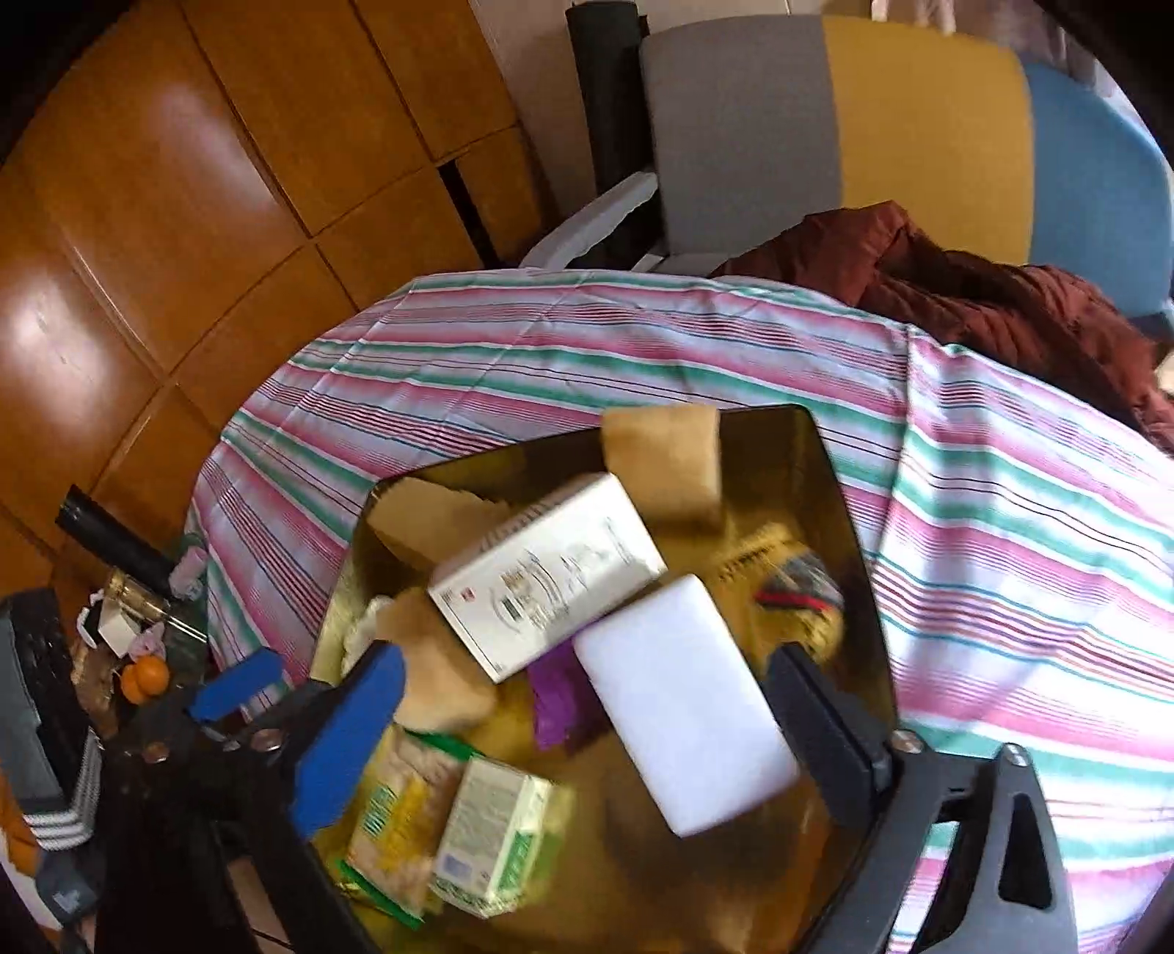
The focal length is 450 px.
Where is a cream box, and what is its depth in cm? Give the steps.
Position in the image: (548, 573)
Endpoints: (455, 633), (639, 514)
Apparent size = √((639 - 455)² + (633 - 514)²) = 219 px
Real size ≈ 9.7 cm
Distance from the camera = focal length × real size / apparent size = 450 × 9.7 / 219 = 19.9 cm
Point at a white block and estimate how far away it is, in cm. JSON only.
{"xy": [683, 704], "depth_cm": 16.0}
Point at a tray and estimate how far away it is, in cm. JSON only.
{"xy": [843, 515], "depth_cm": 17.2}
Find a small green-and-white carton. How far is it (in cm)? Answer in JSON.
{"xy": [490, 836], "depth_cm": 15.1}
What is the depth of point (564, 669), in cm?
19.1
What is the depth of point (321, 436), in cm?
46.7
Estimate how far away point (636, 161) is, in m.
0.783
